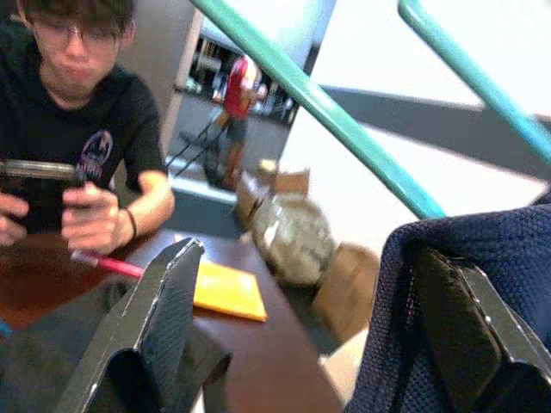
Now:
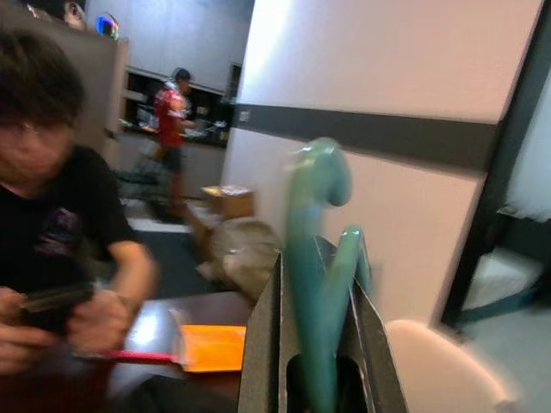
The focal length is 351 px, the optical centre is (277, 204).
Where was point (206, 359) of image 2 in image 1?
[198, 292]
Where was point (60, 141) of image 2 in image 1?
[105, 55]
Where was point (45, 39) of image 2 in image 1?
out of view
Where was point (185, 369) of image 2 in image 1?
hidden
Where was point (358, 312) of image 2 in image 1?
on the gripper
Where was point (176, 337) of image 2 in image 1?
hidden
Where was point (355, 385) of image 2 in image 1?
on the gripper
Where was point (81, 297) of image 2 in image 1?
[70, 183]
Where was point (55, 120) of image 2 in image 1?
[101, 30]
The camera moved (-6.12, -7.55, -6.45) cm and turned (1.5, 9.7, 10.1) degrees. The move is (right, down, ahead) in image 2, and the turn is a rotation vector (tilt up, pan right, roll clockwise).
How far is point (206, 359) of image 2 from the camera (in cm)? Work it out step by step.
In image 1: (198, 292)
Lens distortion: small
Corrected for the turn = (198, 292) rotated by (-1.5, -9.7, -10.1) degrees = (151, 325)
Shift in x = 151 - 206 = -55 px
Pixels from centre = 151 - 277 = -126 px
Depth = (focal length × move right - pixels from centre × move ahead) / shift = (351 × (-6.12) - (-126) × (-6.45)) / (-55) = (-2148.12 - 812.7) / (-55) = -2960.82 / (-55) = 53.8 cm
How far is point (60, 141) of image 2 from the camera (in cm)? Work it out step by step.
In image 1: (105, 55)
Lens distortion: small
Corrected for the turn = (105, 55) rotated by (-1.5, -9.7, -10.1) degrees = (0, 91)
Shift in x = 0 - 60 = -60 px
Pixels from centre = 0 - 277 = -277 px
Depth = (focal length × move right - pixels from centre × move ahead) / shift = (351 × (-6.12) - (-277) × (-6.45)) / (-60) = (-2148.12 - 1786.65) / (-60) = -3934.77 / (-60) = 65.6 cm
